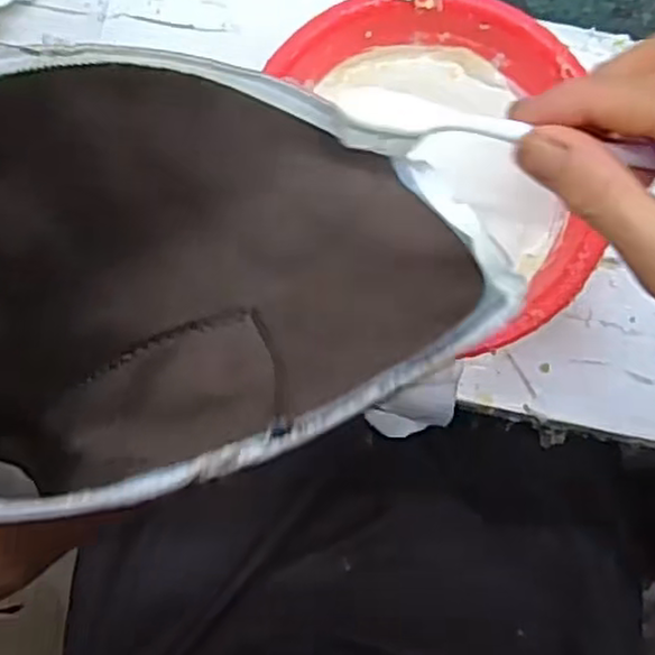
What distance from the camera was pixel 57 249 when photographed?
0.24m

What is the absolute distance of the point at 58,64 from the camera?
207 millimetres

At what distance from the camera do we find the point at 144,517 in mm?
494

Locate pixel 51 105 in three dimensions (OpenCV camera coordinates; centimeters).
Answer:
(-8.1, -6.6, 21.2)

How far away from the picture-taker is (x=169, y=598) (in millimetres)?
479

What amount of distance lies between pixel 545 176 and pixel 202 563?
1.124ft

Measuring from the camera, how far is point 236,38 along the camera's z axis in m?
0.45

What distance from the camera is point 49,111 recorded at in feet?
0.70

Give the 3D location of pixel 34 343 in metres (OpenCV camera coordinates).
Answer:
(-0.098, 0.003, 0.253)

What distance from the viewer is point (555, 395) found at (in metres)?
0.45

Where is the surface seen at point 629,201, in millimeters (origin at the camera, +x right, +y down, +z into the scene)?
(93, -41, 231)

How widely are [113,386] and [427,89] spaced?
0.911 ft

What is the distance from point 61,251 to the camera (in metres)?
0.24

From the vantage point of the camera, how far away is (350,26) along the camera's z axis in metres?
0.39
